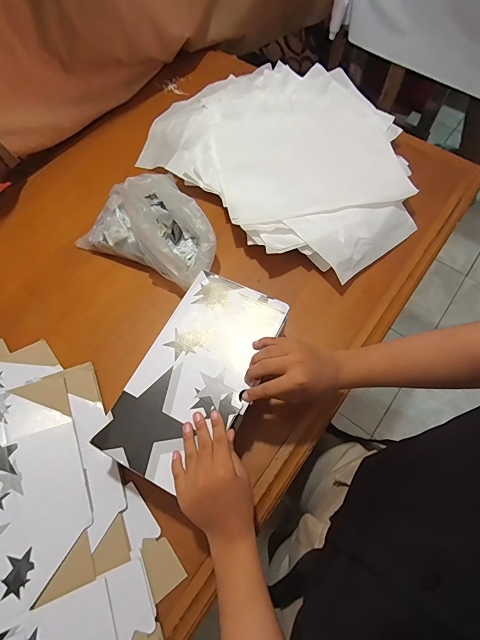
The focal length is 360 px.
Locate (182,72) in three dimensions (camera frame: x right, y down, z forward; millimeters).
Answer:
(-146, -624, 903)

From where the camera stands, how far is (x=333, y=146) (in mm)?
697

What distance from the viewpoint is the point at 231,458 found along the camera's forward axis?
1.379 ft

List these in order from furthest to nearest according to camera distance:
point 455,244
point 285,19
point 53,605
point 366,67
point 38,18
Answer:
point 455,244 → point 366,67 → point 285,19 → point 38,18 → point 53,605

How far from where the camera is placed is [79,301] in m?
0.646

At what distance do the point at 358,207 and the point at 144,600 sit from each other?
0.679 meters

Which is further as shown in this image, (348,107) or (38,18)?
(348,107)

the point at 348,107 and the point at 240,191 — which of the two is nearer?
the point at 240,191

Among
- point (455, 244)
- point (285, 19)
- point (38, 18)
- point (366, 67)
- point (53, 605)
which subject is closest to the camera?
point (53, 605)

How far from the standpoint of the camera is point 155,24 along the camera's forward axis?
0.739m

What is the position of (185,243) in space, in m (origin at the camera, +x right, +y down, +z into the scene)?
(-0.098, -0.137, 0.643)

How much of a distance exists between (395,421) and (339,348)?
0.809m

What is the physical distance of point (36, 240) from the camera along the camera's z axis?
69.9 cm

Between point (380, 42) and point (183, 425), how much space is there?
1102 millimetres

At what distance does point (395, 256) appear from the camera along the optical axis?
0.644 metres

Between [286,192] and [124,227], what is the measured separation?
30.0cm

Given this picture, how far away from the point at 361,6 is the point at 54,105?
801 mm

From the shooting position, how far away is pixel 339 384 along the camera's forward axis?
1.476 feet

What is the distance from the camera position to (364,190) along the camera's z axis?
657 millimetres

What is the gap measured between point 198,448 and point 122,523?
6.95 inches

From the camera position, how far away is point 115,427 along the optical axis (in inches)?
17.77

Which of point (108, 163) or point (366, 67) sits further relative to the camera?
point (366, 67)

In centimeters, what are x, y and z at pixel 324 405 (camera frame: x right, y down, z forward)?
(13.0, 13.0, 55.0)
